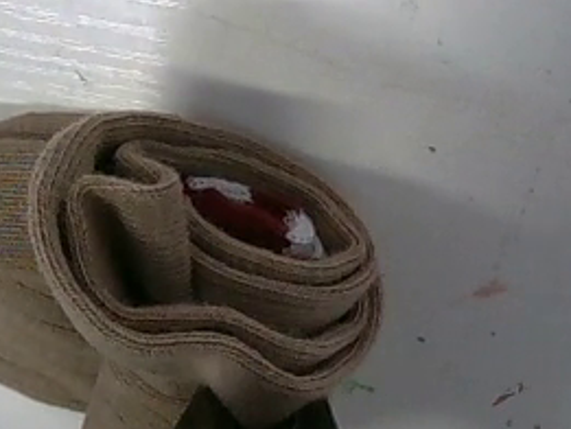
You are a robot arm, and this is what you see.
depth from camera for the spot at pixel x=211, y=283
Report lengths in cm. Leave out the unit.
Answer:
13.0
Is the spot at pixel x=106, y=211 out past 6 cm from the camera? Write 1 for yes and 0 for no.
Answer:
1
Depth-wise, which is further back, the spot at pixel x=272, y=309 or the spot at pixel x=55, y=325?
Answer:
spot at pixel x=55, y=325
What's the depth of the spot at pixel x=331, y=3 in this frame, in cm? Leave out the unit.
Answer:
12.8
Could you work out the distance between the spot at pixel x=112, y=239 and the spot at pixel x=55, y=325, in cm? Leave out the unit.
Answer:
5.3
